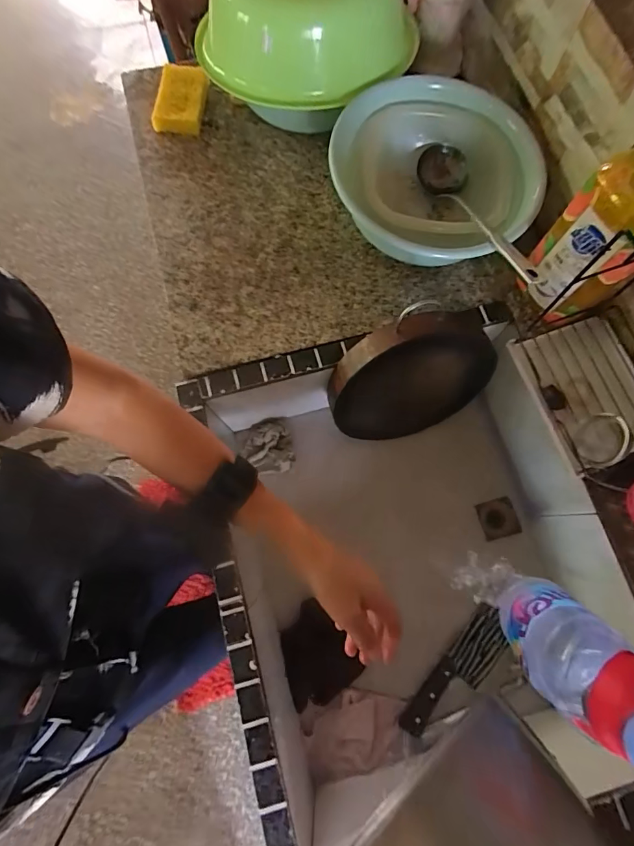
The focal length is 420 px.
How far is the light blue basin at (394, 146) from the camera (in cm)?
62.2
